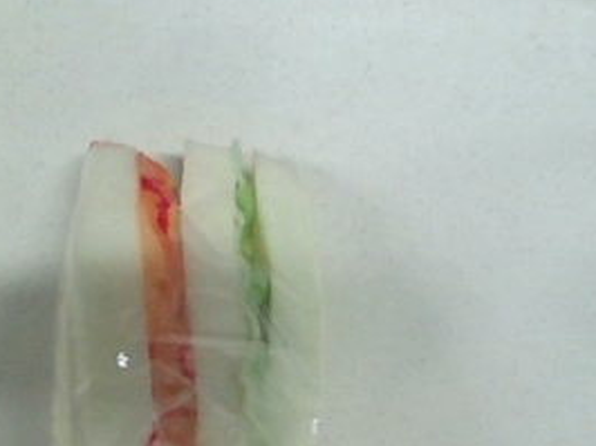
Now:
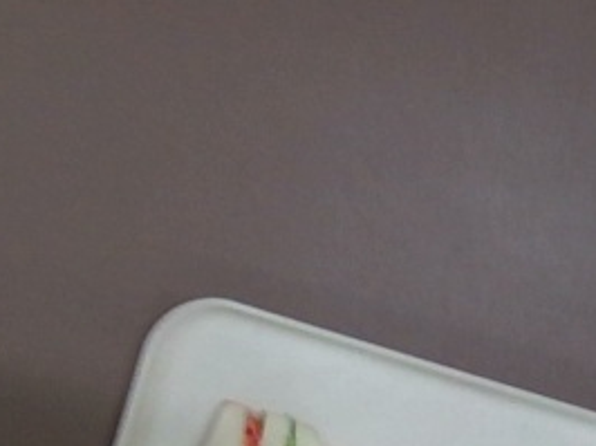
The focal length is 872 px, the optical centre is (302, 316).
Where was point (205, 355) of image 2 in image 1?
[20, 48]
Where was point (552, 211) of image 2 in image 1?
out of view
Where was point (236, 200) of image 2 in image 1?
out of view
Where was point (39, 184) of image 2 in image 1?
out of view
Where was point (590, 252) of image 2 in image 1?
out of view
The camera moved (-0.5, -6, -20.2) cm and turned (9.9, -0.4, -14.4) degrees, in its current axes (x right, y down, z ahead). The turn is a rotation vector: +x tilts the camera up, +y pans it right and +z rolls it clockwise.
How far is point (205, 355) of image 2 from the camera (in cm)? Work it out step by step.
Match in image 1: (20, 48)
Lens distortion: small
With the camera's turn undone = (20, 48) rotated by (-9.9, 0.4, 14.4) degrees = (92, 148)
Shift in y = 148 - 355 = -207 px
Pixels from centre = 148 - 316 = -168 px
Depth = (focal length * move down - pixels from centre * move ahead) / shift = (872 * (-6) - (-168) * (-20.2)) / (-207) = (-5232 - 3393.6) / (-207) = -8625.6 / (-207) = 41.7 cm
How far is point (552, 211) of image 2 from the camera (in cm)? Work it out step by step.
Match in image 1: out of view, so can't triangulate
Depth ~ 42.1 cm
